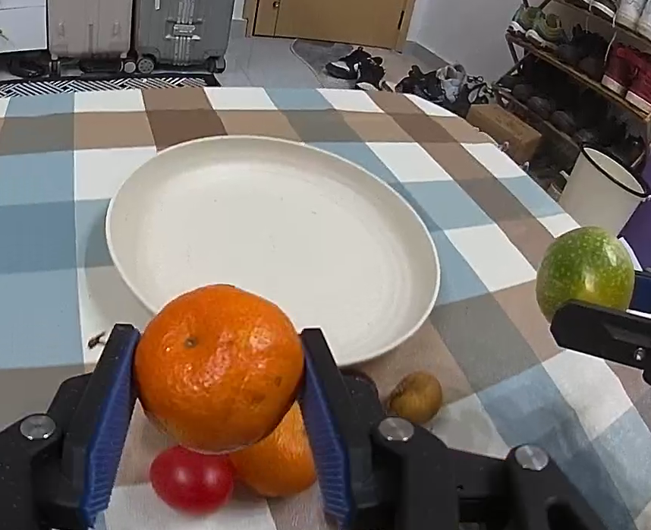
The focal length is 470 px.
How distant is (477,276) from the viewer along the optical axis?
0.45 m

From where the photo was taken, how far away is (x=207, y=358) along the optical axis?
129 millimetres

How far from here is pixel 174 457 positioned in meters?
0.21

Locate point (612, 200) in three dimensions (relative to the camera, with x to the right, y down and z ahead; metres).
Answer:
(1.075, -0.195, 1.473)

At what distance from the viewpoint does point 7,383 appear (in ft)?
0.78

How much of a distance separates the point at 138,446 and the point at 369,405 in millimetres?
200

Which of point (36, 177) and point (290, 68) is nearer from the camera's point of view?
point (36, 177)

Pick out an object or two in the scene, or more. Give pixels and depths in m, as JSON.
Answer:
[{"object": "white plate", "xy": [350, 307], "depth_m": 0.365}, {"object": "small brown fruit", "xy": [414, 393], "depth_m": 0.290}, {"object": "red tomato-like fruit", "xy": [190, 478], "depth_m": 0.208}]

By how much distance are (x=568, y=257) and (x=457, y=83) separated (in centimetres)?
249.8

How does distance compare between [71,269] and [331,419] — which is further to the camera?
[71,269]

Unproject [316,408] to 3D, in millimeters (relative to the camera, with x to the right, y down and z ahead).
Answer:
(-1, 32, 102)

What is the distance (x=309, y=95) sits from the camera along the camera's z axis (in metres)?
0.66

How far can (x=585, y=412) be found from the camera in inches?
13.96

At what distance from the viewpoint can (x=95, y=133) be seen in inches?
17.97

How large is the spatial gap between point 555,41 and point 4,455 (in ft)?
7.96

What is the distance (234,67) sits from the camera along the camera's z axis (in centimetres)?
216.2

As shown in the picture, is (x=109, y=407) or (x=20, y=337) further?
(x=20, y=337)

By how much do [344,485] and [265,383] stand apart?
5.8cm
